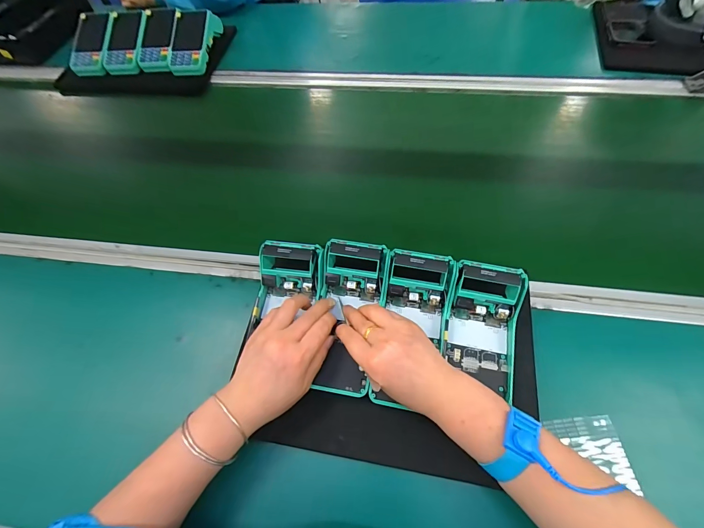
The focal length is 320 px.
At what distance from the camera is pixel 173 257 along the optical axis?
1.603ft

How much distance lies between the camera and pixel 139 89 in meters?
0.732

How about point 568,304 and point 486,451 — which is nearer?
point 486,451

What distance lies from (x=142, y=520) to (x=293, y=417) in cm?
14.6

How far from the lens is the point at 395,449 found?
33.0 cm

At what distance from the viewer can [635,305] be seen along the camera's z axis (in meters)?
0.395

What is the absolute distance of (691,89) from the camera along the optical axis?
22.34 inches

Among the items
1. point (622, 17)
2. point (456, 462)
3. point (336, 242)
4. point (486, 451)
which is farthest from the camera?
point (622, 17)

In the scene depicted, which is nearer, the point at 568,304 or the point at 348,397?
the point at 348,397

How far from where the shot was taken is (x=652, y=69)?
0.589 m

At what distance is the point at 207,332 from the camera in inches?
25.79

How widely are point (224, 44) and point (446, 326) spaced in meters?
0.805

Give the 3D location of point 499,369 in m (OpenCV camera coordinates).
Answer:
(0.165, 0.117, 0.357)

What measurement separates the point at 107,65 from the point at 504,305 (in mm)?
920

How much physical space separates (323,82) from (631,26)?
0.647 meters

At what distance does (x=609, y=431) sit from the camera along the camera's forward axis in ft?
1.112

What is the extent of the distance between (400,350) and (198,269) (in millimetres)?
326

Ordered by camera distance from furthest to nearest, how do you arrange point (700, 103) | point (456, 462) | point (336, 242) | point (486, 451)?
point (700, 103) → point (336, 242) → point (456, 462) → point (486, 451)

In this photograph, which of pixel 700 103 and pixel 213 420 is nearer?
pixel 213 420

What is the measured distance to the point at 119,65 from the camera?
0.702 meters

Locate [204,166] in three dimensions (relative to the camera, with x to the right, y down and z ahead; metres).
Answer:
(-0.378, -0.249, 0.827)

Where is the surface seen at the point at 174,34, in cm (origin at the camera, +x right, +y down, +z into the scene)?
(-38.3, -49.5, 69.5)

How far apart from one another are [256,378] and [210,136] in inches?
25.74
